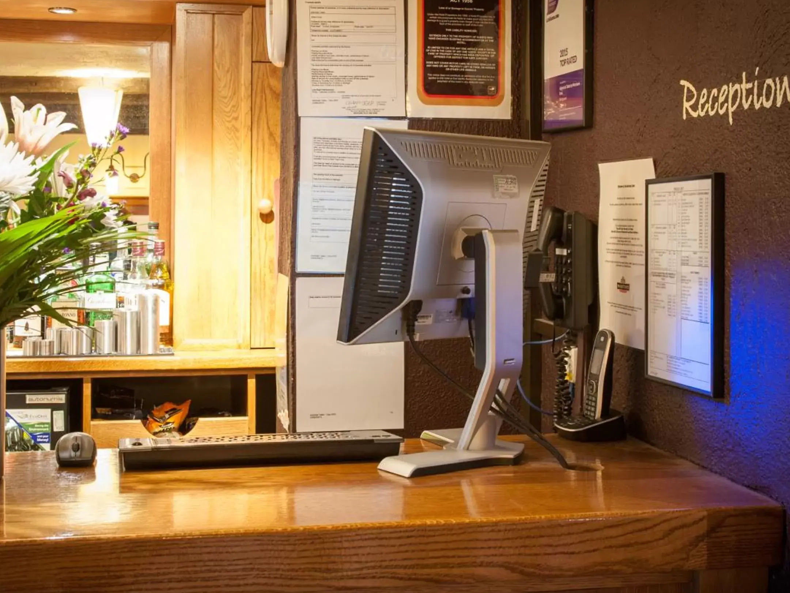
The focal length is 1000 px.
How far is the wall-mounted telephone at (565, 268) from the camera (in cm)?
206.6
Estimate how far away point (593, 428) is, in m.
1.933
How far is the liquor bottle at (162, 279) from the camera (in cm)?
374.2
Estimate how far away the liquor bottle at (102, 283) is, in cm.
360.4
